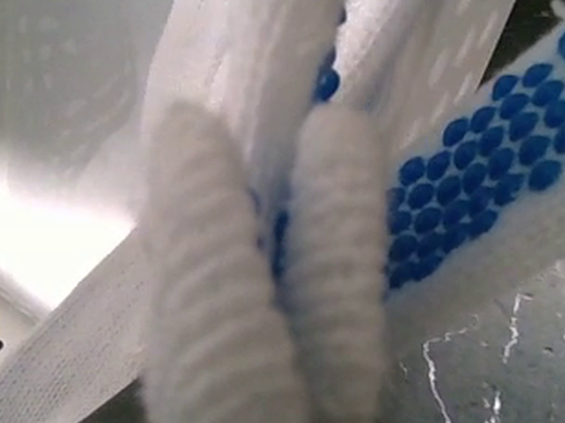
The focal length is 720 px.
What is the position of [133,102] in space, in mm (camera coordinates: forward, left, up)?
(252, 52, 38)

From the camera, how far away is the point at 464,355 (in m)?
0.229

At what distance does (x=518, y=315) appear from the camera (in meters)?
0.213

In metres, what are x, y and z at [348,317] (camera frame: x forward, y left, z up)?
(0.072, -0.007, -0.011)

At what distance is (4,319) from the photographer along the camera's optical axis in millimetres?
336

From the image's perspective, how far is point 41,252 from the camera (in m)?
0.328

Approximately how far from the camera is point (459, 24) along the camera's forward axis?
181mm

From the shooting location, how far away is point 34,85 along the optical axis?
0.281 m

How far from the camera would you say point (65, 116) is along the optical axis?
0.904 feet

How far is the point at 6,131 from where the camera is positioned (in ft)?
1.001

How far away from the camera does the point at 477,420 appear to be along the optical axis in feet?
0.778
